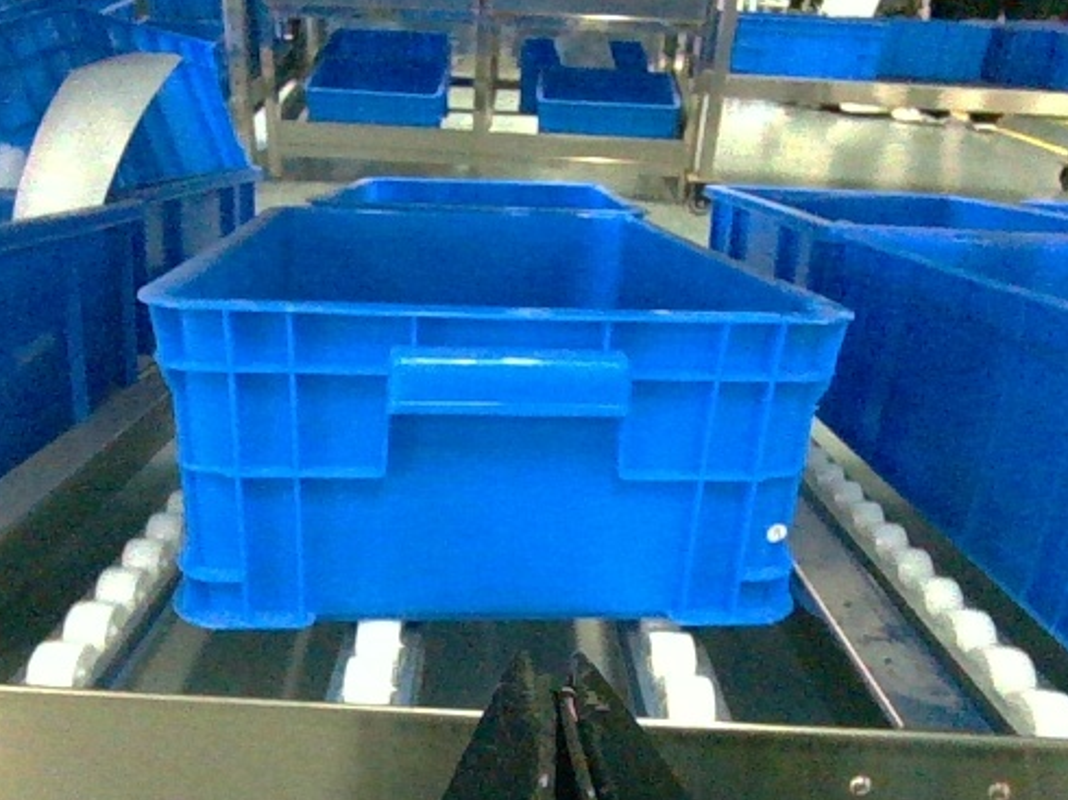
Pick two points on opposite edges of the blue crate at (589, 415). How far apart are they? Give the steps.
Actual size ≈ 28.5 cm
Opposite edges: (178, 418), (812, 414)
Size in the image = sqrt((812 - 178)^2 + (418 - 414)^2) = 634 px
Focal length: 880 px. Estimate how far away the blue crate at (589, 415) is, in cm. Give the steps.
Distance = focal length * actual size / size in the image = 880 * 28.5 / 634 = 39.6 cm
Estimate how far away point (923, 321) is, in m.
0.613
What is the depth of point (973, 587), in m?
0.567
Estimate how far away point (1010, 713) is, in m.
0.420
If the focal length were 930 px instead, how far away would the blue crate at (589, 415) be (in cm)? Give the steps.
Distance = focal length * actual size / size in the image = 930 * 28.5 / 634 = 41.8 cm
